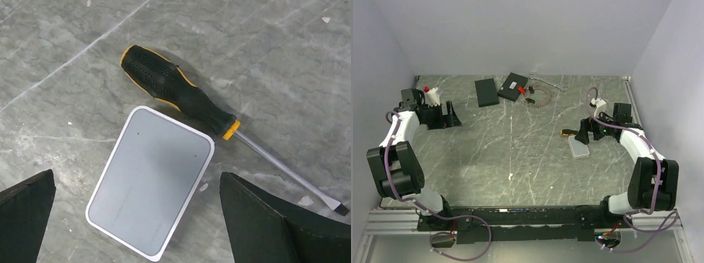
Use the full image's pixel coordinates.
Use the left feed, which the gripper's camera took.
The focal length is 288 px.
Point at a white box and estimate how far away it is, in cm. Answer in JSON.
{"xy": [150, 198], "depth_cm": 21.6}
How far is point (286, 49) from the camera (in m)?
0.215
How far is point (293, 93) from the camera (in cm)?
21.4
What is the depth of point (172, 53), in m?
0.236
